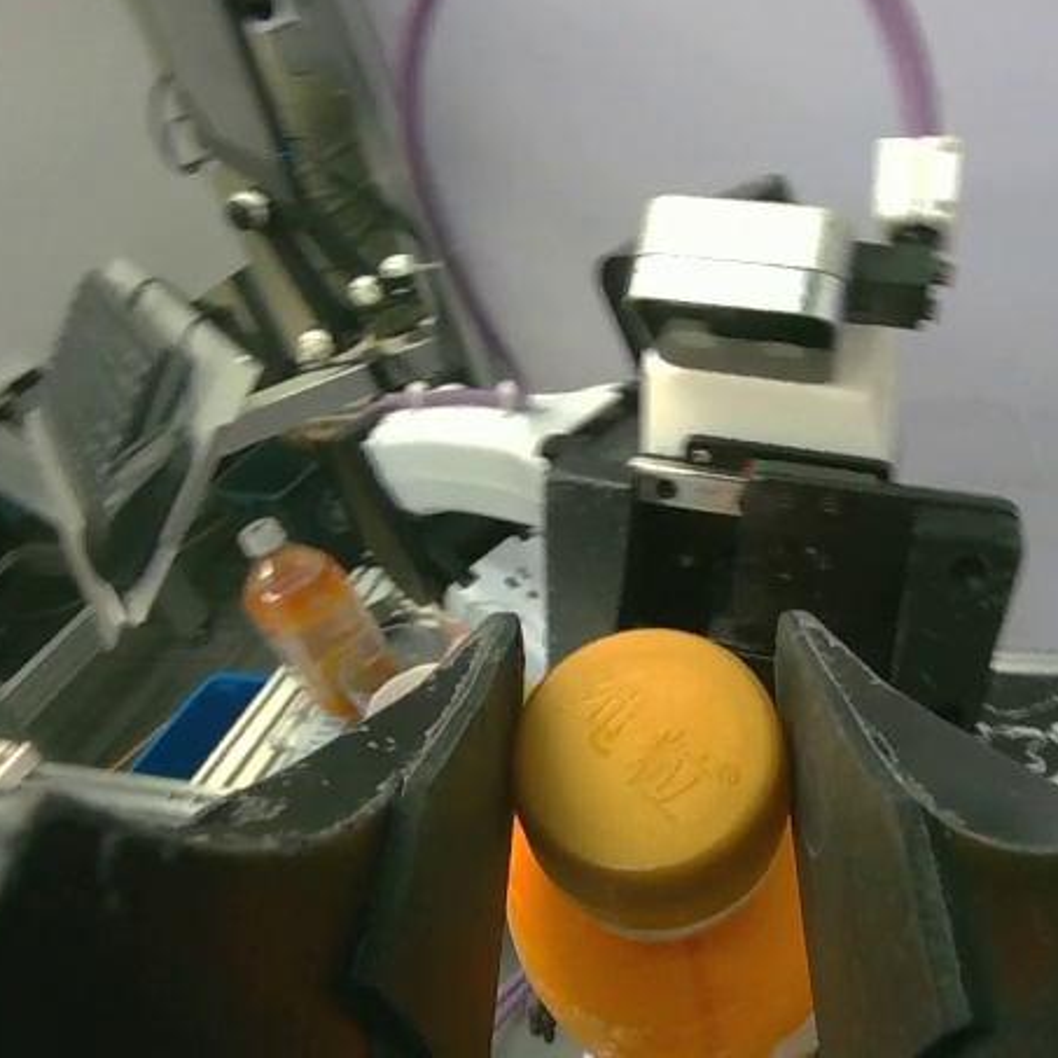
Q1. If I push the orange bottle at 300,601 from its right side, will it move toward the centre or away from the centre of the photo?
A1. away from the centre

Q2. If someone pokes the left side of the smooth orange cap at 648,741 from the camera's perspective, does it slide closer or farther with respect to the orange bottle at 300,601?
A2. farther

